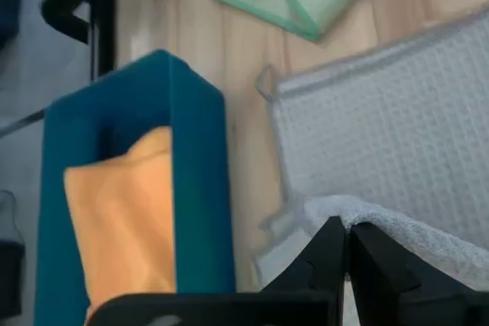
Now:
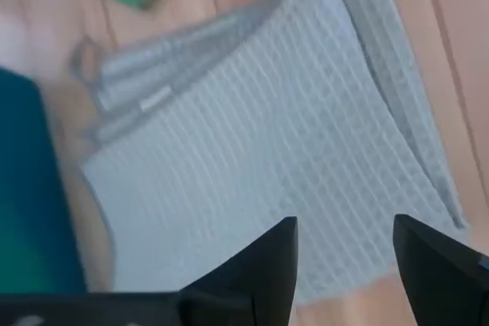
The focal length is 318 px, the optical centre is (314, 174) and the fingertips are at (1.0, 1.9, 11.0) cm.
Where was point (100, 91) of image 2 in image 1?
[274, 104]
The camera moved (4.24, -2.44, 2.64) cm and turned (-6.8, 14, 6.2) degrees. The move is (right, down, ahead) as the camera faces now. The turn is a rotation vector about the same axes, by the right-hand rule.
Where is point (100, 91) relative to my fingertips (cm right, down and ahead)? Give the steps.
In image 1: (274, 104)
Lens distortion: small
With the camera's turn undone = (274, 104) rotated by (6.8, -14, -6.2) degrees = (177, 67)
Parallax in x = 177 - 100 = 77 px
Pixels from centre = 177 - 314 = -137 px
Depth = (focal length * move right - pixels from centre * move ahead) / parallax = (318 * 4.24 - (-137) * 2.64) / 77 = (1348.32 - (-361.68)) / 77 = 1710 / 77 = 22.2 cm
Right of the camera: about -15.1 cm
Down from the camera: about -5.9 cm
Offset = (right, down, depth) - fingertips = (-15.1, -5.9, 22.2) - (1.0, 1.9, 11.0) = (-16.1, -7.8, 11.2) cm
Between the fingers? no
